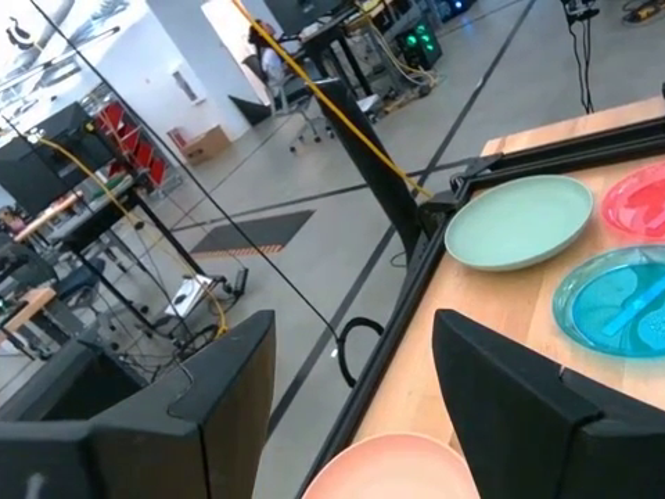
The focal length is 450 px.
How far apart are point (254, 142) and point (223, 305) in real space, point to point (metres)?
3.92
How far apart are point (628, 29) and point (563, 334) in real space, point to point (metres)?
3.98
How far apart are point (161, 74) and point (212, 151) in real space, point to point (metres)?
1.21
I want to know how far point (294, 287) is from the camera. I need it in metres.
2.76
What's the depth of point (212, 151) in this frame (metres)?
6.47
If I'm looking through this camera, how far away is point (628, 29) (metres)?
3.45
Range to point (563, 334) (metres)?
0.48
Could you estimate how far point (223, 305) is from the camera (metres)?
3.36
